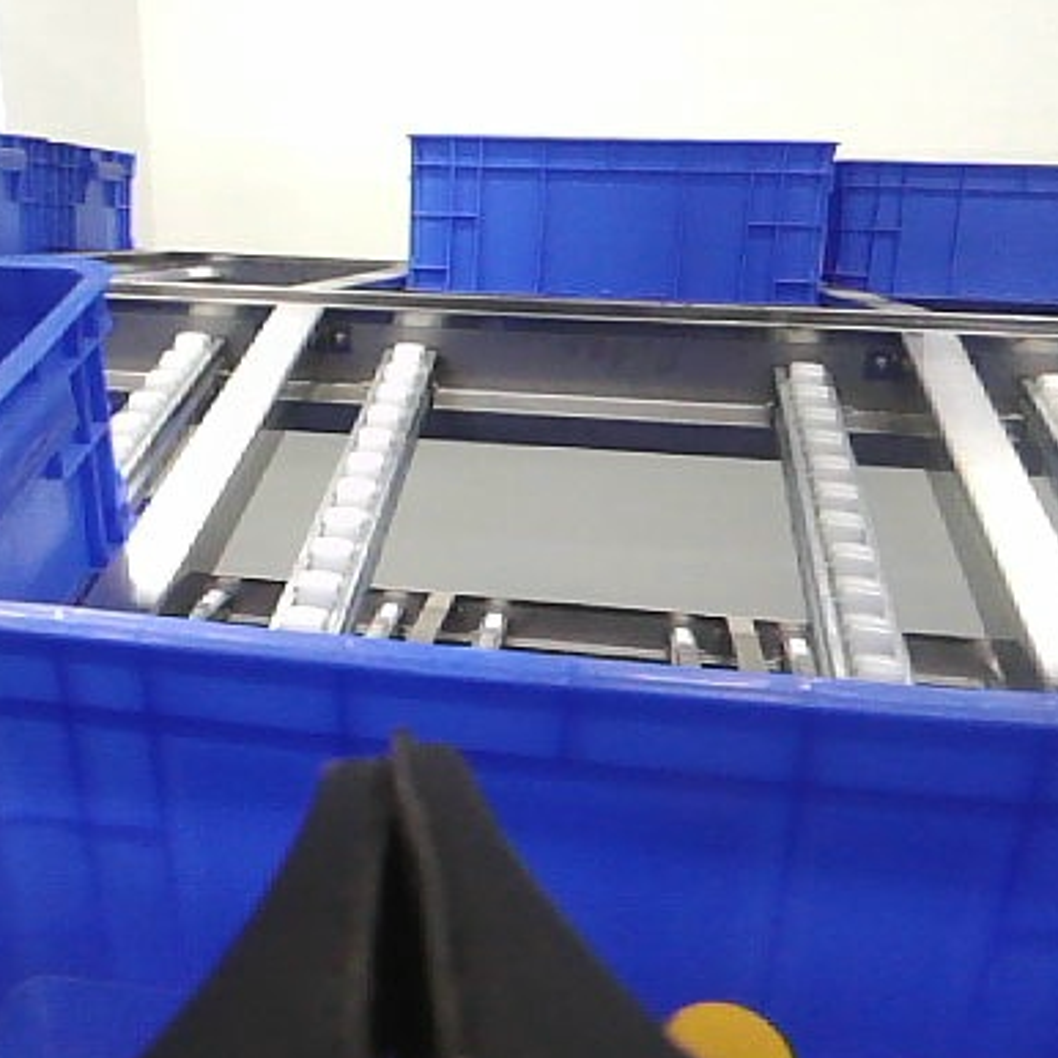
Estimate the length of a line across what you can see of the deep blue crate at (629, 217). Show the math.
Physical size ≈ 42.9 cm
Edges: (413, 216), (827, 224)
Size in the image = √((827 − 413)² + (224 − 216)²) = 414 px
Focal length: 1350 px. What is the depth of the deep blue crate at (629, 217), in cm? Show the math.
Depth = focal length × physical size / size in the image = 1350 × 42.9 / 414 = 139.9 cm
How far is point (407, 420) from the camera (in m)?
0.980
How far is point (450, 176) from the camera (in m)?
1.443
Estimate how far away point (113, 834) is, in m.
0.469
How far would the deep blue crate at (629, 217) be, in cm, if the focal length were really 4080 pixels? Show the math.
Depth = focal length × physical size / size in the image = 4080 × 42.9 / 414 = 422.8 cm
